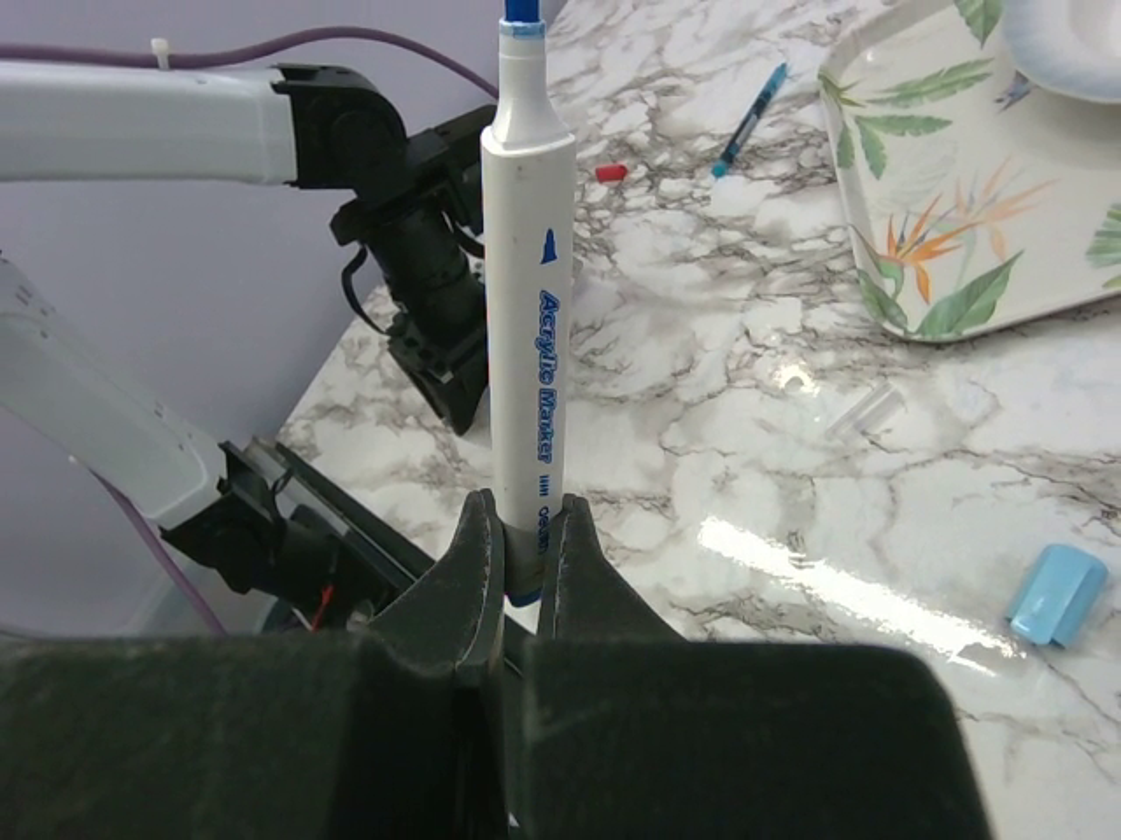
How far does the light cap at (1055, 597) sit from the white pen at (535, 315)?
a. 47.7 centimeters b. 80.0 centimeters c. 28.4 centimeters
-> c
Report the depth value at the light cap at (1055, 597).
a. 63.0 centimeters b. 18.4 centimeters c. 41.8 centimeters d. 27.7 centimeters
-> d
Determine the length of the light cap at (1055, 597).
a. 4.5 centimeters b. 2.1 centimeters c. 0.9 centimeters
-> a
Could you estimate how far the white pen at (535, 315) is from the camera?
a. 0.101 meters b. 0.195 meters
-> a
